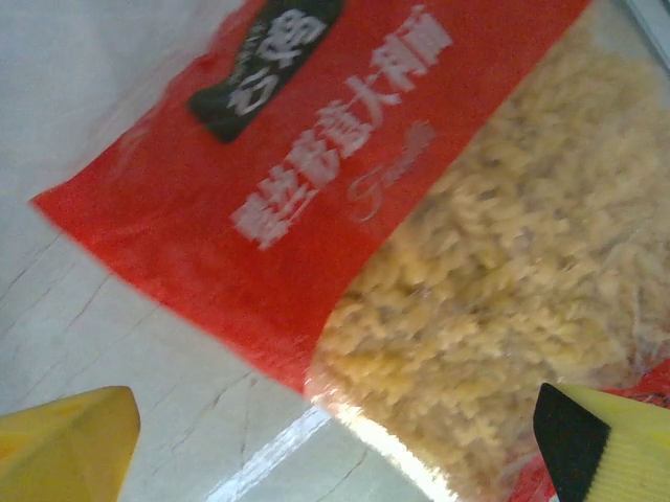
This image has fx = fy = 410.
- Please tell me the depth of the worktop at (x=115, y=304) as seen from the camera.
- approx. 6.4 inches
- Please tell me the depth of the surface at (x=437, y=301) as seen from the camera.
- approx. 5.1 inches
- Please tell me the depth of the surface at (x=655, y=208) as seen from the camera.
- approx. 5.3 inches
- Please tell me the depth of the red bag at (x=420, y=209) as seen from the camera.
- approx. 4.7 inches
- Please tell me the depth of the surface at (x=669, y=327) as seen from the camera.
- approx. 5.7 inches
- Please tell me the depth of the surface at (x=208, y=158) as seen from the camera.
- approx. 4.4 inches
